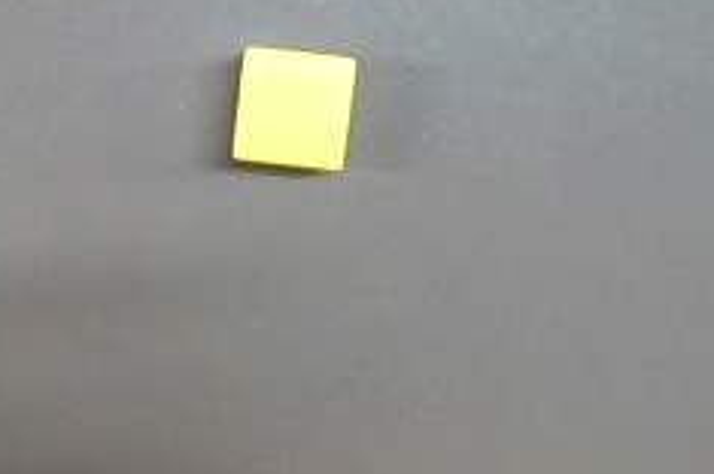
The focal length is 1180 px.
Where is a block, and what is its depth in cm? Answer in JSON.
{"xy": [296, 107], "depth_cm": 52.6}
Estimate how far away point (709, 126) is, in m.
0.57
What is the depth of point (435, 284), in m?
0.59
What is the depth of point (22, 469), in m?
0.62
